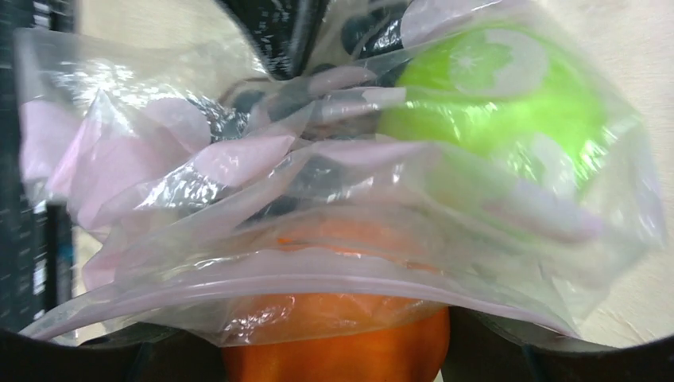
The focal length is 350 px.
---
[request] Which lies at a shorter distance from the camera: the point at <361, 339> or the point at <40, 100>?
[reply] The point at <361, 339>.
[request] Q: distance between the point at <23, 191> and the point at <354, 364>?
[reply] 20.6 centimeters.
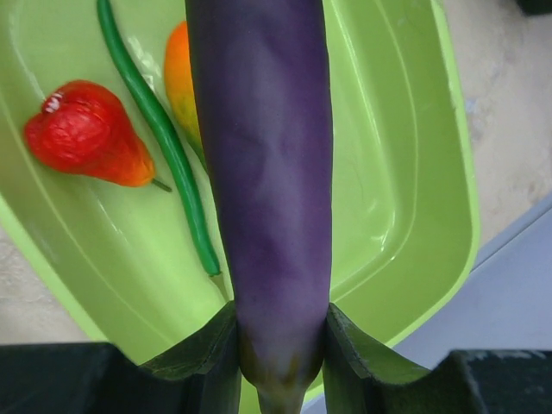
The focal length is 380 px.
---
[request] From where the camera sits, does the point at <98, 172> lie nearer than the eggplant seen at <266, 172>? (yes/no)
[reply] No.
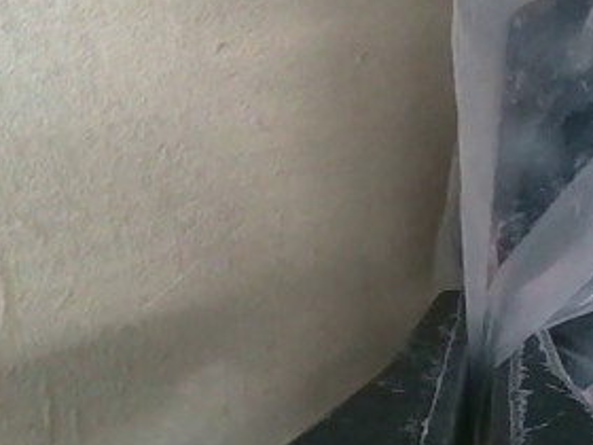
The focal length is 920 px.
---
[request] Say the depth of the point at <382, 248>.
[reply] 18.4 centimeters.
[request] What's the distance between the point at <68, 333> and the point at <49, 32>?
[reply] 4.7 centimeters.
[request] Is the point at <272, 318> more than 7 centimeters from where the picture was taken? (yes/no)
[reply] Yes.
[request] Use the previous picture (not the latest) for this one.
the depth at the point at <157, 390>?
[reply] 5.0 centimeters.
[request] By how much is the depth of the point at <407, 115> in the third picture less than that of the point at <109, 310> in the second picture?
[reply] 5.6 centimeters.
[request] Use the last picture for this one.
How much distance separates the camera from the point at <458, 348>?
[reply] 11.5 centimeters.
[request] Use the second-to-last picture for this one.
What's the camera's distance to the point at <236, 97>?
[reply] 9.2 centimeters.
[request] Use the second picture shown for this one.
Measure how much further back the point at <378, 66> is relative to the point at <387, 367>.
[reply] 22.4 centimeters.
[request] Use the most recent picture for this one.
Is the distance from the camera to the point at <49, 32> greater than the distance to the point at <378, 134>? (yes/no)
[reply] No.
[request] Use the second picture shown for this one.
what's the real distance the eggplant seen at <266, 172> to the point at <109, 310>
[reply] 19.1 centimeters.
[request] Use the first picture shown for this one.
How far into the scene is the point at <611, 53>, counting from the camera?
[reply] 17.0 centimeters.
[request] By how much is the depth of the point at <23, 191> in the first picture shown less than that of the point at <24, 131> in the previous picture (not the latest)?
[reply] 3.3 centimeters.
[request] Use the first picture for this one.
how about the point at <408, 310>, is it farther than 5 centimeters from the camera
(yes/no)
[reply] Yes.
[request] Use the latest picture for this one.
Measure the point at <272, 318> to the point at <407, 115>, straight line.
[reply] 4.7 centimeters.
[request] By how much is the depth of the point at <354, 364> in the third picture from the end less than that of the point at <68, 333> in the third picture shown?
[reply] 6.1 centimeters.
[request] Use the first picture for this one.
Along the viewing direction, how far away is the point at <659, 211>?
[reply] 17.6 centimeters.
